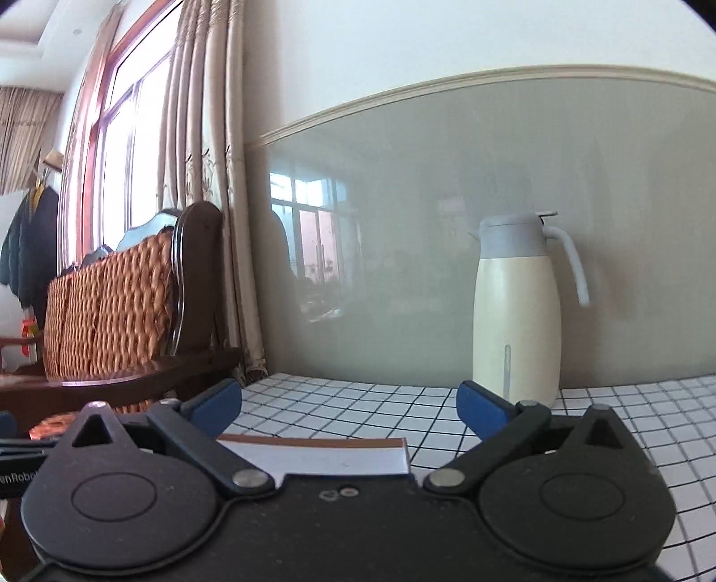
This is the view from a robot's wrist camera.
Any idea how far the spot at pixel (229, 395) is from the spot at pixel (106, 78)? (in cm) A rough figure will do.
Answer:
Looks like 266 cm.
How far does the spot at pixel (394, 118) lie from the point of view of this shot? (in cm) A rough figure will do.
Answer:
57 cm from the camera.
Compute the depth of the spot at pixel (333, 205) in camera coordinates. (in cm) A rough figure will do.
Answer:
Around 65 cm.
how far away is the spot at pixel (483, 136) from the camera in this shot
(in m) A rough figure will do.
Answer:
It's about 0.49 m away.
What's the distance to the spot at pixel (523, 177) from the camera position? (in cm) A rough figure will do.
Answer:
Roughly 47 cm from the viewpoint.
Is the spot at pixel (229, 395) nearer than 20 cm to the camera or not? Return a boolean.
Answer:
True
